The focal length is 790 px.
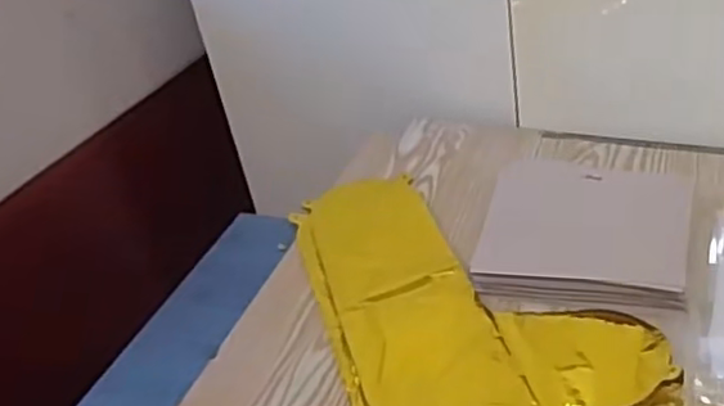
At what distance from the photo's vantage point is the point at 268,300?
2.613ft

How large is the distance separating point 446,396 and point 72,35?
0.836 m

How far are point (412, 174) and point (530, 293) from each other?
24.7cm

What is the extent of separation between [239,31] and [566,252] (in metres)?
0.644

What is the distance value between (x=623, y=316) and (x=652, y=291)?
0.037 metres

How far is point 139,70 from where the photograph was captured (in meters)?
1.319

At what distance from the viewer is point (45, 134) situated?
1.245 m

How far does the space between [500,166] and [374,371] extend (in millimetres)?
301

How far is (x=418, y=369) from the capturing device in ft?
2.230

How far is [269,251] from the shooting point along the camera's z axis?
88.2 cm

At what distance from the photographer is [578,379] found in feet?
2.097

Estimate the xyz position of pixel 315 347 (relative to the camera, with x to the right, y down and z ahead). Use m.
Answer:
(-0.038, 0.128, 0.730)

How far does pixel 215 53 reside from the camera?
1.204 metres

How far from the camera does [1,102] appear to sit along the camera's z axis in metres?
1.167

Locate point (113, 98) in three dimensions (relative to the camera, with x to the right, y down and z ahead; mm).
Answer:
(-377, -165, 1311)

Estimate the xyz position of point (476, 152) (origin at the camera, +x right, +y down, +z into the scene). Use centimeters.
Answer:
(13.6, -6.0, 92.3)

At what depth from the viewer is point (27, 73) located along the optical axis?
3.857 ft

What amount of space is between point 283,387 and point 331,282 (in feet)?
0.421
